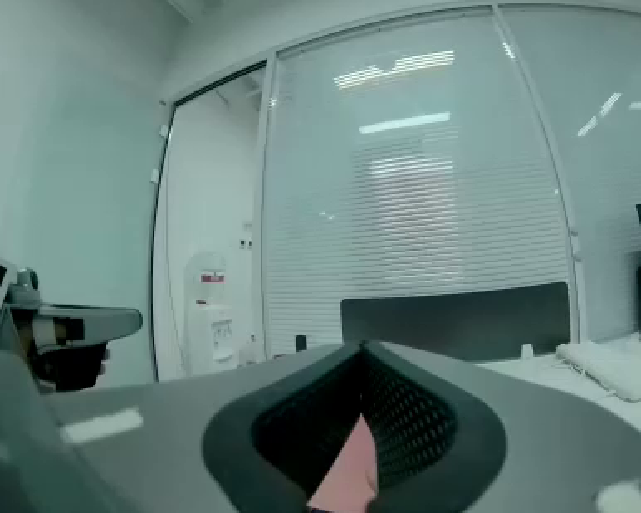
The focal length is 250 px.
Does pixel (321, 32) or pixel (480, 48) sit farther from the camera?
pixel (321, 32)
Going by depth from the camera, is pixel (170, 73) the nearer one relative to pixel (457, 130)?
no
Quick one: depth of pixel (517, 334)? Report lengths in millimetres.
661 mm
Could you tell me how far apart pixel (457, 130) and pixel (321, 32) really are? Report lengths in millimetres.
960 mm
What's the additional depth of pixel (341, 83) compared with pixel (427, 319)? Report lengths in millimetres.
233 mm
Report the point-to-point distance between pixel (517, 334) and pixel (480, 48). Report lengths in millimetres.
1203 mm
What distance separates pixel (170, 73) from pixel (427, 319)? Report lengths in millimetres.
2529 mm
